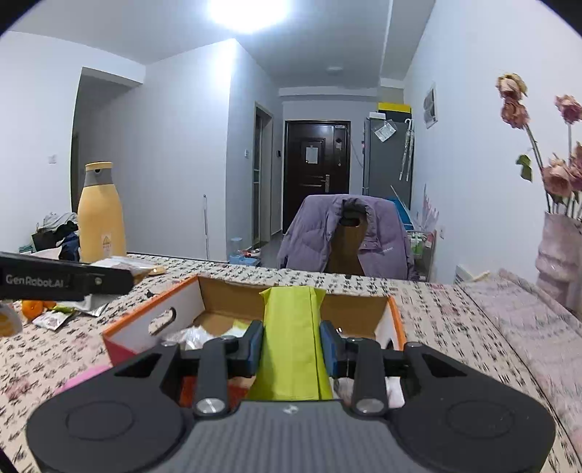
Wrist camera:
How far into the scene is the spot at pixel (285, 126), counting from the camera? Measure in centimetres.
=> ~446 cm
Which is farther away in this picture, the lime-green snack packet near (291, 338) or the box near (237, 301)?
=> the box
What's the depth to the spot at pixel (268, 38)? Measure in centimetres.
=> ~235 cm
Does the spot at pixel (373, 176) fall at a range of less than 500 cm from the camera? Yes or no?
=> yes
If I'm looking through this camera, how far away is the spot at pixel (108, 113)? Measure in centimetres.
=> ~274 cm
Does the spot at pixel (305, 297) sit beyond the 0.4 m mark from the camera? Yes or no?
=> no
